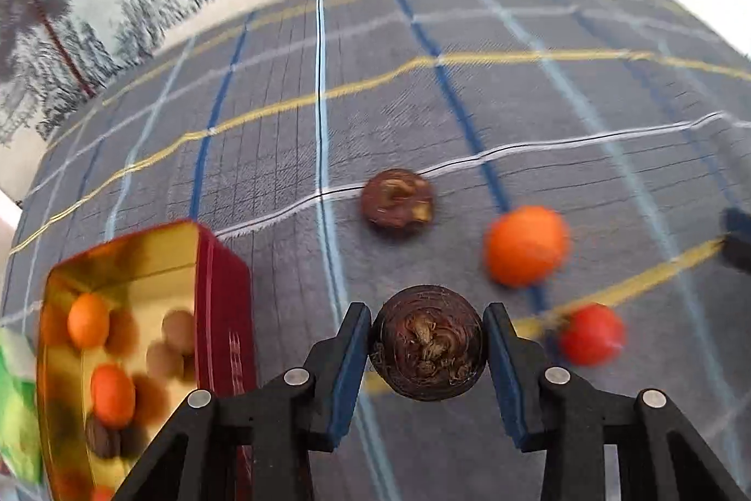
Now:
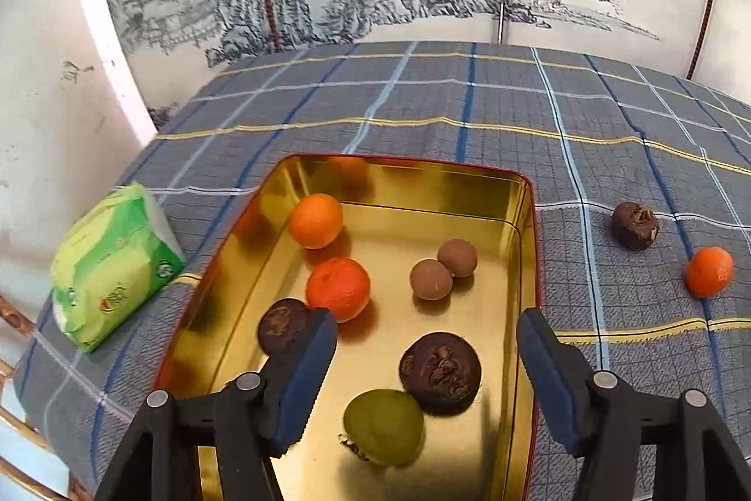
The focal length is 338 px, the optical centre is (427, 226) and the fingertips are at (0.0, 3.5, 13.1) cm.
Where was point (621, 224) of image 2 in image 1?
[366, 214]
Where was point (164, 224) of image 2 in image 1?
[27, 353]
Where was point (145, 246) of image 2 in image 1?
[16, 392]
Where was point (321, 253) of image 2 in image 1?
[109, 346]
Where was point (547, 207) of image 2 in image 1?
[279, 217]
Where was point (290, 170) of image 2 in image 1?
[59, 283]
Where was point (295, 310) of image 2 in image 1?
[95, 422]
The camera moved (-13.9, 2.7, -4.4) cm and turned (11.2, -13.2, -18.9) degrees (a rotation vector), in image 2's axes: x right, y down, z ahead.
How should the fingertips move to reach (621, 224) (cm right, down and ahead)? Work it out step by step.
In image 1: (366, 214)
Lens distortion: too large to triangulate
Estimated depth: about 22.3 cm
Right of the camera: about 14.5 cm
Down from the camera: about -0.2 cm
From the fingertips = (right, down, depth) - fingertips = (14.5, -0.2, 22.3) - (0.0, 3.5, 13.1) = (14.5, -3.7, 9.2) cm
Between the fingers? no
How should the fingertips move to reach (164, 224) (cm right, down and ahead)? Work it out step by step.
In image 1: (27, 353)
Lens distortion: too large to triangulate
Estimated depth: about 22.5 cm
Right of the camera: about -22.6 cm
Down from the camera: about -0.2 cm
From the fingertips = (right, down, depth) - fingertips = (-22.6, -0.2, 22.5) - (0.0, 3.5, 13.1) = (-22.6, -3.7, 9.4) cm
Between the fingers? no
